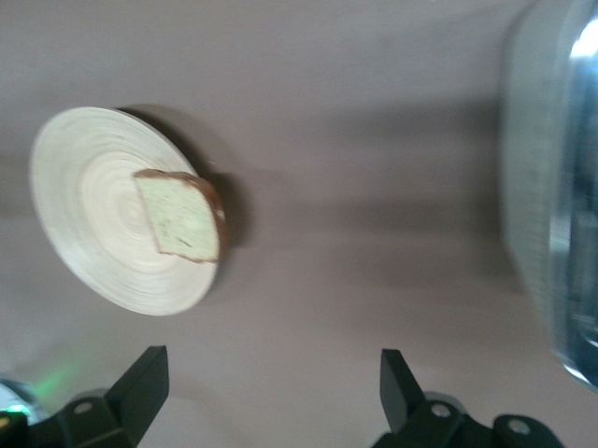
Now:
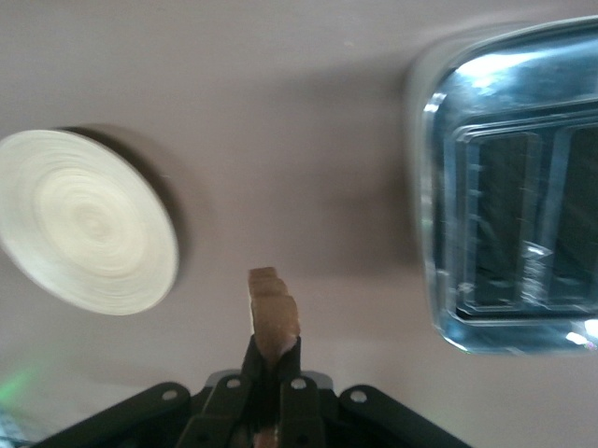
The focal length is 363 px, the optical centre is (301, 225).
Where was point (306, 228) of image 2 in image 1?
[368, 229]
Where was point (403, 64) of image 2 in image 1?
[506, 26]
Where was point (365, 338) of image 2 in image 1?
[430, 366]
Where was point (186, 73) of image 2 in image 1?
[243, 45]
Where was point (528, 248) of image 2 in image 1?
out of view
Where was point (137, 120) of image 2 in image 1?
[187, 100]
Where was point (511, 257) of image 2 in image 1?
out of view
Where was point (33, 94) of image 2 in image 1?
[84, 73]
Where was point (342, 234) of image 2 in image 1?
[411, 238]
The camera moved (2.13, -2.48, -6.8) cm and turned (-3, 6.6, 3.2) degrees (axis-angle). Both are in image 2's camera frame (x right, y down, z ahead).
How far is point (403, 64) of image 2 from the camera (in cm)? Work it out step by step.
In image 1: (506, 26)
Lens distortion: small
Without the rotation = (506, 26) rotated by (3, -6.6, -3.2) degrees = (448, 2)
Shift in y = 2 − 64 = -62 px
Pixels from centre = 2 − 225 = -223 px
Depth = (focal length × move down − pixels from centre × move ahead) ÷ shift = (363 × (-2.48) − (-223) × (-6.8)) ÷ (-62) = (-900.24 − 1516.4) ÷ (-62) = -2416.64 ÷ (-62) = 39.0 cm
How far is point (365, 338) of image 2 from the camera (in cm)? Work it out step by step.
In image 1: (430, 366)
Lens distortion: small
Without the rotation = (430, 366) rotated by (3, -6.6, -3.2) degrees = (389, 334)
Shift in x = 389 − 365 = 24 px
Pixels from centre = 389 − 301 = 88 px
Depth = (focal length × move right − pixels from centre × move ahead) ÷ shift = (363 × 2.13 − 88 × (-6.8)) ÷ 24 = (773.19 − (-598.4)) ÷ 24 = 1371.59 ÷ 24 = 57.1 cm
